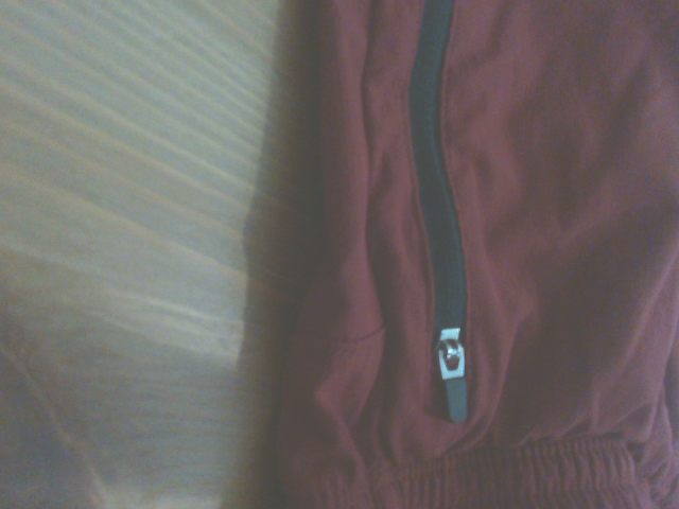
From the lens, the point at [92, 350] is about 10.8 cm away.
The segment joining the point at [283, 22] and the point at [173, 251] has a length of 5.1 cm.
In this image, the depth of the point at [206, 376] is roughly 12.5 cm.
